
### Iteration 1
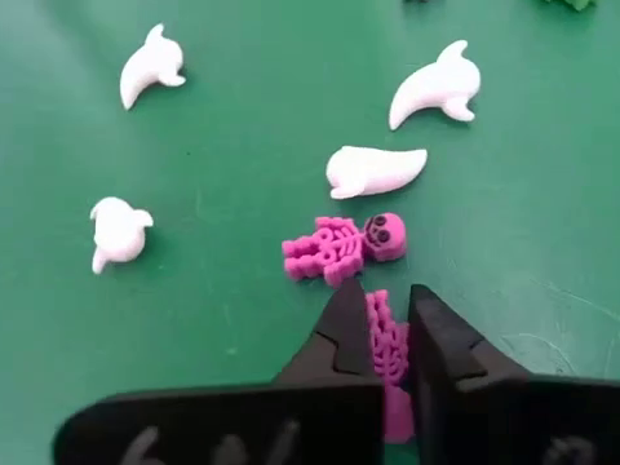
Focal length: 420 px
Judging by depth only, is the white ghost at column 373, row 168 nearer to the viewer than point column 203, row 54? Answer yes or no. Yes.

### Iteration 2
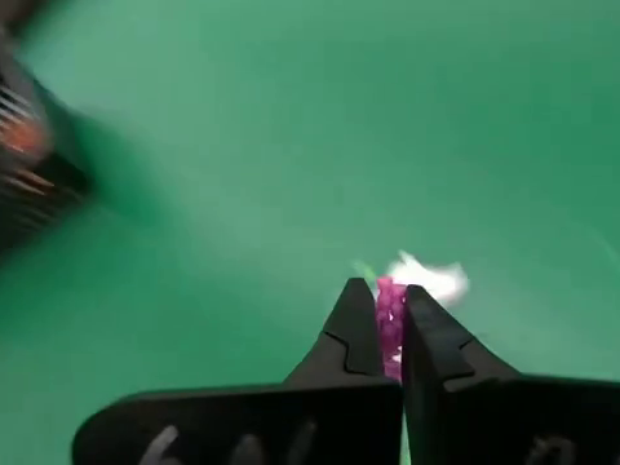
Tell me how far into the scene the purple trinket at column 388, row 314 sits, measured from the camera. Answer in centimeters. 8.8
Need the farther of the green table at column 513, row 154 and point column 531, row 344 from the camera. green table at column 513, row 154
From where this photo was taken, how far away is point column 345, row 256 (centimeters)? 20.5

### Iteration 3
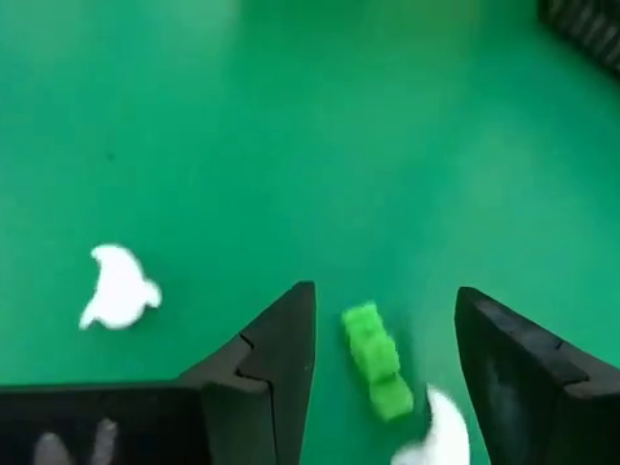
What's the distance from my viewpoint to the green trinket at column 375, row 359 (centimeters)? 13.5

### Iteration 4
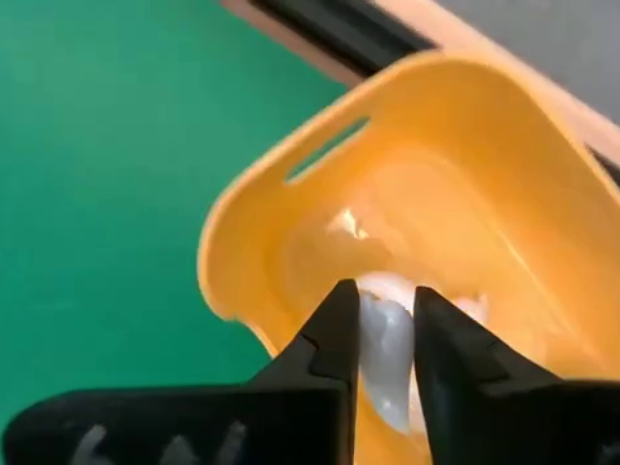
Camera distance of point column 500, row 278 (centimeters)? 16.0
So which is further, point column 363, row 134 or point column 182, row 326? point column 182, row 326
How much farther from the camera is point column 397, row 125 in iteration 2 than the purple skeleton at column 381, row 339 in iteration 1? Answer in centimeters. 11.8
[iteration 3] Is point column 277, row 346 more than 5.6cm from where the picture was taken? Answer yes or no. Yes.
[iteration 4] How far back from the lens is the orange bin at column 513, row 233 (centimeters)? 15.7
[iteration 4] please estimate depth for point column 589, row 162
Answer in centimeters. 11.2
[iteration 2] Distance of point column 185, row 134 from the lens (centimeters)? 25.8
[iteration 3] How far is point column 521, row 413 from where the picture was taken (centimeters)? 7.2
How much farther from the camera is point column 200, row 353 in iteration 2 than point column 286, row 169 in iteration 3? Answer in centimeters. 4.0
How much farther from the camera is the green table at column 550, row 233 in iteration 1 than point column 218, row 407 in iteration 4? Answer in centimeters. 6.5
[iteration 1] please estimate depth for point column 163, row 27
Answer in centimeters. 17.6
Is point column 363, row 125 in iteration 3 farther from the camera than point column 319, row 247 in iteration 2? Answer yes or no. No.
